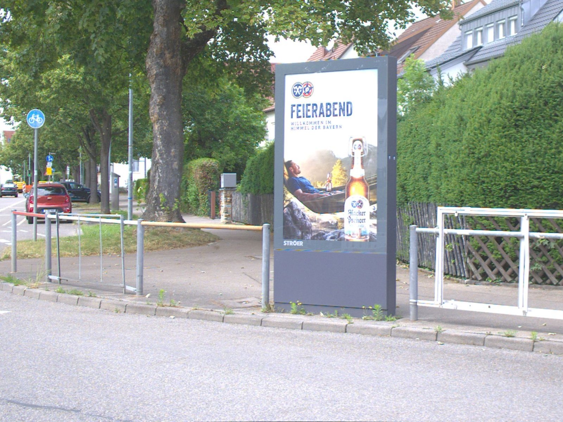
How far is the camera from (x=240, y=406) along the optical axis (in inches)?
319

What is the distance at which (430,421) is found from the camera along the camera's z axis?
7.63 metres

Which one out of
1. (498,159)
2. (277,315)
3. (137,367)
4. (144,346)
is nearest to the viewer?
(137,367)

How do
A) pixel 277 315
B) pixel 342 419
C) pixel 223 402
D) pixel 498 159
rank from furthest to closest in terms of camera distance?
1. pixel 498 159
2. pixel 277 315
3. pixel 223 402
4. pixel 342 419

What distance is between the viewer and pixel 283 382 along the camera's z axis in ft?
29.4

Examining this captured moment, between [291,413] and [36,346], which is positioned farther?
[36,346]

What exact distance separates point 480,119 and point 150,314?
470cm

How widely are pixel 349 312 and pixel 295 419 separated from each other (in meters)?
4.52

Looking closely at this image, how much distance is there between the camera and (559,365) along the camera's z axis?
961 cm

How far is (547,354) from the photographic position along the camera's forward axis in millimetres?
10179

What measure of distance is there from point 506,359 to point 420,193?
7.33m

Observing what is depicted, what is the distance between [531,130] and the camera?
557 inches

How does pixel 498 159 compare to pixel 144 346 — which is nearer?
pixel 144 346

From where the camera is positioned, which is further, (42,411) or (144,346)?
(144,346)

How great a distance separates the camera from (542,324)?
1139 cm

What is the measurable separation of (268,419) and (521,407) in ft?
5.58

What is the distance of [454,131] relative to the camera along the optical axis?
15336mm

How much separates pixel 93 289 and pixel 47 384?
602 centimetres

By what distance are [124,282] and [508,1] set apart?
43.2m

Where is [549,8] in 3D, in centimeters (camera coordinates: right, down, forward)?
(1150, -864, 5161)

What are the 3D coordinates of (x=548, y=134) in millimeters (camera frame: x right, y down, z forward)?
(3115, -889, 14021)

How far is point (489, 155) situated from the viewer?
14.4 metres

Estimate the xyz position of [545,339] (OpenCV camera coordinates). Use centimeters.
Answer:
(227, 110, 1036)
